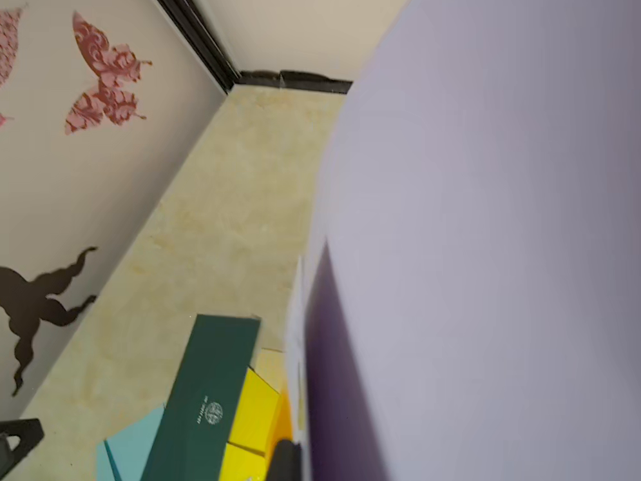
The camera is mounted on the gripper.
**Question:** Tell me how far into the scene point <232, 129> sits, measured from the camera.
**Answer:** Approx. 761 mm

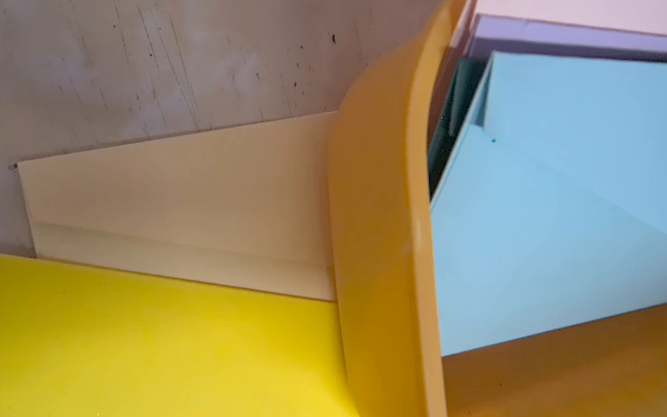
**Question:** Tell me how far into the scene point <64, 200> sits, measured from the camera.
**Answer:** Approx. 138 mm

